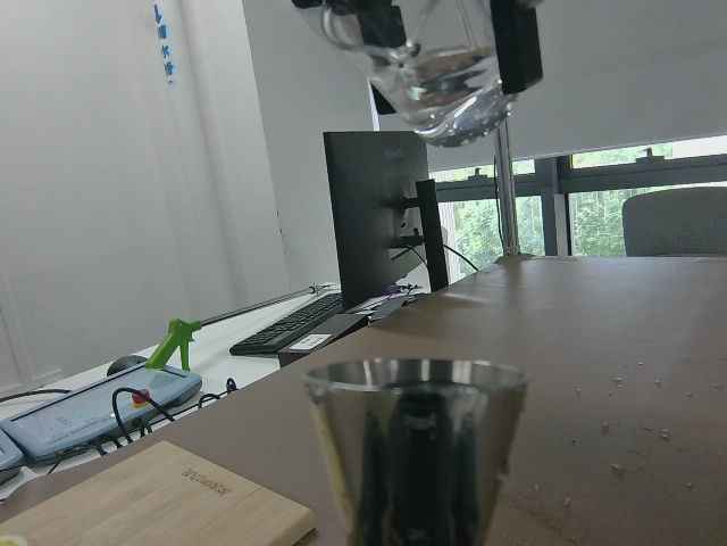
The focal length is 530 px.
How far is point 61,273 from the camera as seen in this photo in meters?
2.329

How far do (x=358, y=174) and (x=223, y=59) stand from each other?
1677mm

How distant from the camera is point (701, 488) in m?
0.411

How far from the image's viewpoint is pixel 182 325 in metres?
1.116

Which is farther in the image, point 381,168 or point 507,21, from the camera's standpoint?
point 381,168

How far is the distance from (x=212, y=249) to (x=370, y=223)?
176.4 centimetres

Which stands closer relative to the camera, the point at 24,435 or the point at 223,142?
the point at 24,435

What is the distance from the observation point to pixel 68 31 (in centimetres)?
231.6

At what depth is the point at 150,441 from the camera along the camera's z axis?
0.620 m

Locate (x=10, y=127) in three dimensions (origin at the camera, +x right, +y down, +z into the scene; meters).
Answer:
(-1.454, -0.609, 2.164)

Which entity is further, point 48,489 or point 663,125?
point 663,125

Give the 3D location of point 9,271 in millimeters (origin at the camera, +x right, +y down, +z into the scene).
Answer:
(-1464, -19, 2175)

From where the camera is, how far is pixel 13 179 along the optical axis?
2175mm

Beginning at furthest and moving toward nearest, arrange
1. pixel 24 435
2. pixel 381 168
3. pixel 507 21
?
1. pixel 381 168
2. pixel 24 435
3. pixel 507 21

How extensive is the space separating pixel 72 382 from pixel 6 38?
1.752 metres

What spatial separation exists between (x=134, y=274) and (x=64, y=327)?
1.287 ft

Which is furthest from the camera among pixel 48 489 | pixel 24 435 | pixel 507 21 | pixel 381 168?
pixel 381 168

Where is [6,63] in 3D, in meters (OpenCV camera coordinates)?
(-1.462, -0.869, 2.143)

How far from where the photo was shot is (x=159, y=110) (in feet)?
8.499

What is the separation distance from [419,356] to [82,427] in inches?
22.34

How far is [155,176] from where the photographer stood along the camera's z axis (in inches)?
103.88

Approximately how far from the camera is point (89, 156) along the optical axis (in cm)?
240.3

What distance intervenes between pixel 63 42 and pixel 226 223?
1.039 metres
